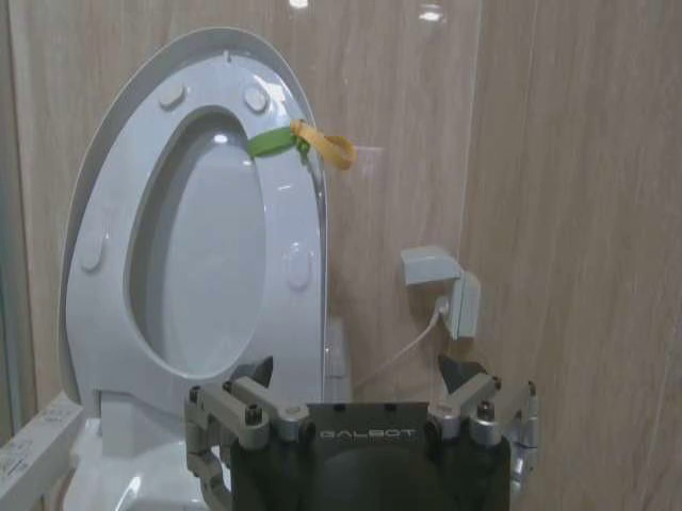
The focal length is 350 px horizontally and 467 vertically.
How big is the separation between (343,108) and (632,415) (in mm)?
659

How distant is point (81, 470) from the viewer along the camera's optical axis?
539mm

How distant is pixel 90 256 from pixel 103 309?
0.060m

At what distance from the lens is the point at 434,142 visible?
0.797 metres

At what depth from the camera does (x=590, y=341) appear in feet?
1.237

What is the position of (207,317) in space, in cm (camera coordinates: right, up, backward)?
(-22.2, -6.9, -55.6)

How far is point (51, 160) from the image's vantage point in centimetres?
82.4

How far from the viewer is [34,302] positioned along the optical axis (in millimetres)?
872

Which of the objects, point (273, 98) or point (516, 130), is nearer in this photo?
point (273, 98)

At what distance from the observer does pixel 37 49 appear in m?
0.786

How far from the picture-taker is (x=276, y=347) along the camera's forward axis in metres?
0.481

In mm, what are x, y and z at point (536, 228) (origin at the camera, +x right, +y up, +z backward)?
(281, 36, -503)

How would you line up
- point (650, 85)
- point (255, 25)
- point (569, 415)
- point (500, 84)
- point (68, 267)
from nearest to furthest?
point (650, 85)
point (569, 415)
point (68, 267)
point (500, 84)
point (255, 25)

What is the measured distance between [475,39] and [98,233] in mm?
782

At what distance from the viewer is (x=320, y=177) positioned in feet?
1.642

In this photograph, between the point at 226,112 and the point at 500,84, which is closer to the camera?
the point at 226,112

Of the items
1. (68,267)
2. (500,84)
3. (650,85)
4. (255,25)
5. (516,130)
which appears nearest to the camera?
(650,85)

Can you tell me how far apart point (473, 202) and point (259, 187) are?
18.18 inches

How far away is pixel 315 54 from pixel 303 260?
452 mm

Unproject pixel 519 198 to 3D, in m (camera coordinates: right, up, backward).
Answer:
(0.283, 0.076, -0.557)

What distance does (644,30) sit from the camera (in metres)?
0.339

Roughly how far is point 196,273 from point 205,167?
0.421 ft

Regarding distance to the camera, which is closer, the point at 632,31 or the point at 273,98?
the point at 632,31
